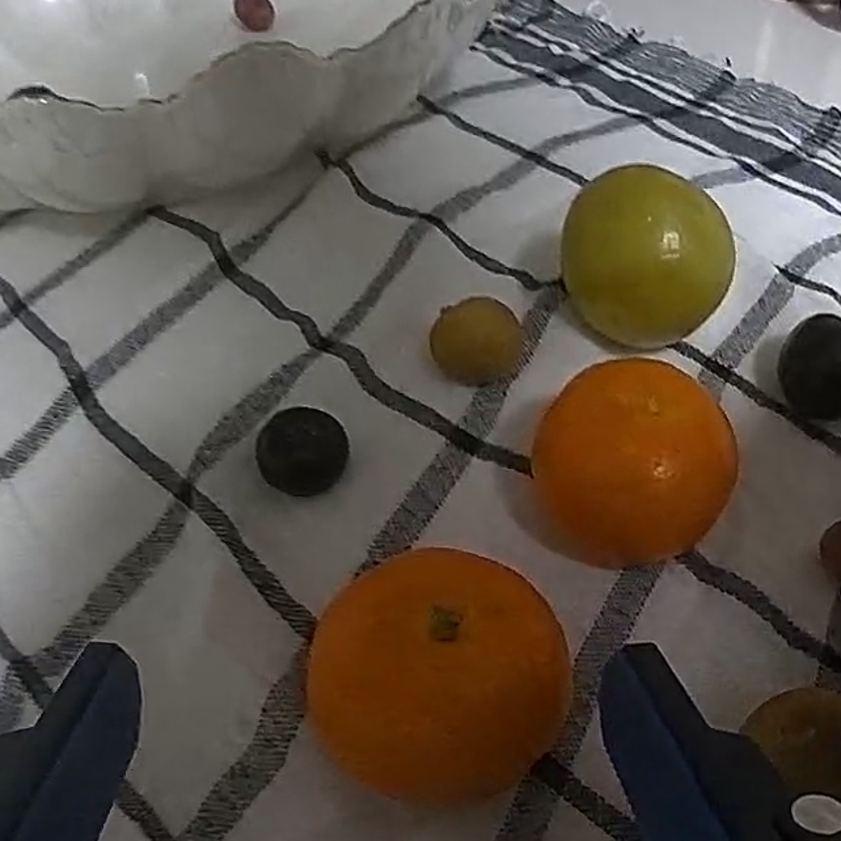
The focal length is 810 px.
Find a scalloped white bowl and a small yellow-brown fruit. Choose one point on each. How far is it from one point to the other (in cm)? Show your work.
Scalloped white bowl: pixel (64, 131), depth ≈ 19.9 cm
Small yellow-brown fruit: pixel (476, 339), depth ≈ 19.7 cm
Offset across the image ≈ 12.5 cm
Depth offset = 19.9 - 19.7 = 0.2 cm
Distance = √(offset across the image² + depth offset²) = √(12.5² + 0.2²) = 12.5 cm
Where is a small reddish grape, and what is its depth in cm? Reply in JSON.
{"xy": [253, 7], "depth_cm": 35.0}
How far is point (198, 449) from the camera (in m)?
0.198
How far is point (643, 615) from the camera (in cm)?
16.2
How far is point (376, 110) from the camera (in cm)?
25.4
